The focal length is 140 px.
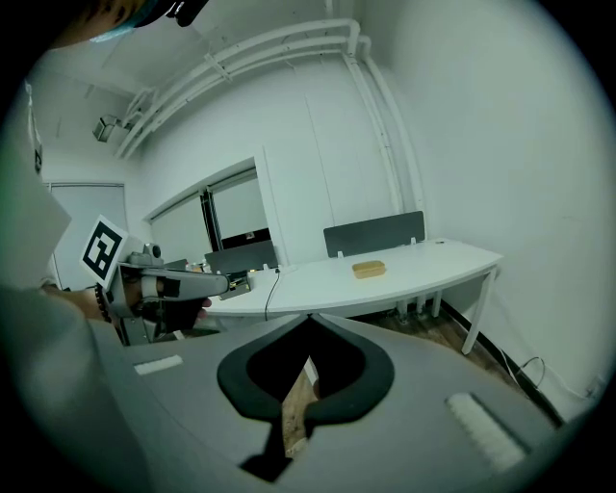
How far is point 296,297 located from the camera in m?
0.68

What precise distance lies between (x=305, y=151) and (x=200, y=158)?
1173mm

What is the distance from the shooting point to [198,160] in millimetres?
1242

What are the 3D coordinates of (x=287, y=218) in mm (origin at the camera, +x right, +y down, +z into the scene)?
(-191, -220, 1236)

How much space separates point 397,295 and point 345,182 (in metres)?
0.93

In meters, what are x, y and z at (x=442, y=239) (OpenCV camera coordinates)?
(1.065, -0.033, 0.925)

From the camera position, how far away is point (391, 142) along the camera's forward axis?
994 millimetres

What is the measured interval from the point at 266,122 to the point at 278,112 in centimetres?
15.6

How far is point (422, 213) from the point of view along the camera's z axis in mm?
951

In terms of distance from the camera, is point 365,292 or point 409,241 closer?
point 365,292

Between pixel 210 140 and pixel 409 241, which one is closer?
pixel 409 241

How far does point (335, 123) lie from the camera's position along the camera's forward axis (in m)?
1.04

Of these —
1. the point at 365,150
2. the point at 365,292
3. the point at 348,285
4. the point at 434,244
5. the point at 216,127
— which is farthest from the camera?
the point at 216,127

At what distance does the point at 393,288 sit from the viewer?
0.56m

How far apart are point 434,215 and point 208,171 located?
2.17 metres

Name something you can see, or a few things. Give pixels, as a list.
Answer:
- container (370, 269)

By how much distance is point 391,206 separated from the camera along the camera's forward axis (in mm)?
1111

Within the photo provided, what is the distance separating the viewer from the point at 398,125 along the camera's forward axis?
0.92m
